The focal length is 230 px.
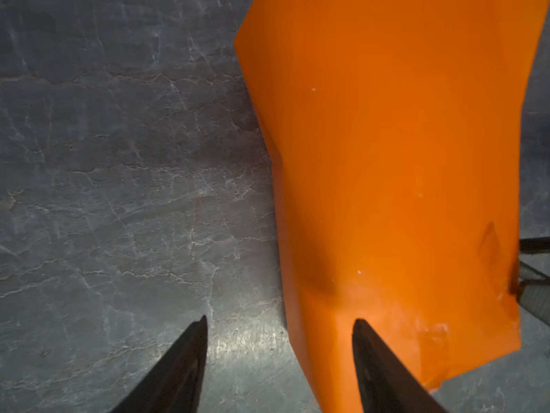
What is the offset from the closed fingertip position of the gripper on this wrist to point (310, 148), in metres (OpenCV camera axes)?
(0.017, -0.073, 0.006)

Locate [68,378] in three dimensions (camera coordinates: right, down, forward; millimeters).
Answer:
(-141, 109, 159)

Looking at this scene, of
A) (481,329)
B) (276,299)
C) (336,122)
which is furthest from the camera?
(276,299)

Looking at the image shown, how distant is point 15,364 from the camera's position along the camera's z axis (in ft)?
0.50

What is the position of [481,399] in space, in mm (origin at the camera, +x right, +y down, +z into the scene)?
(230, 201, 261)

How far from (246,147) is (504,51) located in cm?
15.2

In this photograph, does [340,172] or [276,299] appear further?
[276,299]

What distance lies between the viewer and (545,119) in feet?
0.82

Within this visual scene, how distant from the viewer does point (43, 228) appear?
148mm

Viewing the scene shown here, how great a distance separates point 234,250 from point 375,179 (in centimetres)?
11.4

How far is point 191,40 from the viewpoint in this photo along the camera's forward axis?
0.16 meters

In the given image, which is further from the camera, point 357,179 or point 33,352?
point 33,352

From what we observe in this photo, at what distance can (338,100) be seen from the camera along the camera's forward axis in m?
0.10

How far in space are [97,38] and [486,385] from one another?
465 millimetres

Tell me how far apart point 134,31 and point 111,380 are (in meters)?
0.22

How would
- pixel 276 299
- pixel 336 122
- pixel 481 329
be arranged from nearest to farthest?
1. pixel 336 122
2. pixel 481 329
3. pixel 276 299

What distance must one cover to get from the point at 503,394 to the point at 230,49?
438 mm

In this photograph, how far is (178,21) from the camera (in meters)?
0.16

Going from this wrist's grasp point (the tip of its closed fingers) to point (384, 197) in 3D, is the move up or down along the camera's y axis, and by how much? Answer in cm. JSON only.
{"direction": "up", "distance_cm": 5.3}

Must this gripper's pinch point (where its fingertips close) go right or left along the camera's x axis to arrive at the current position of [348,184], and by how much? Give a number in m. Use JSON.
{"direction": "right", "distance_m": 0.034}

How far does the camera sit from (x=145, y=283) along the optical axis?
16.6cm

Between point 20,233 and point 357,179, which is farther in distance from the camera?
point 20,233

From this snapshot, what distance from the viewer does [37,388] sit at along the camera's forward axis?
6.12 inches

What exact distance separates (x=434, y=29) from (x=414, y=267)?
0.10 m

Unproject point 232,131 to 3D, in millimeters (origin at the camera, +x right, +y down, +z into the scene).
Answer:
(-31, -51, 171)

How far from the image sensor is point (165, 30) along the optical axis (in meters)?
0.15

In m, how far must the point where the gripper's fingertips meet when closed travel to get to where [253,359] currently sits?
0.12
